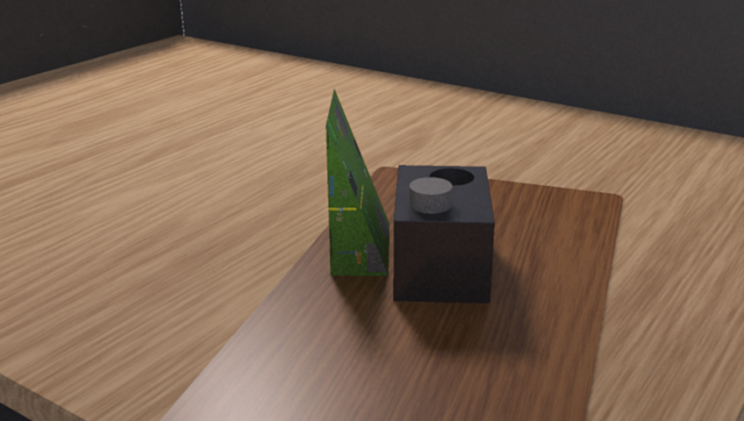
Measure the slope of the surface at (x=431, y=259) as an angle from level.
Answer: 90 degrees
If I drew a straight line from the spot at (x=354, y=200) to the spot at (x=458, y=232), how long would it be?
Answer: 9 centimetres
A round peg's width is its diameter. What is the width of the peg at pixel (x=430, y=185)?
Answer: 3 centimetres
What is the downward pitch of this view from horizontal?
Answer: 25 degrees
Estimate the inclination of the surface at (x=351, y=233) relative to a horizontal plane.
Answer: 90 degrees
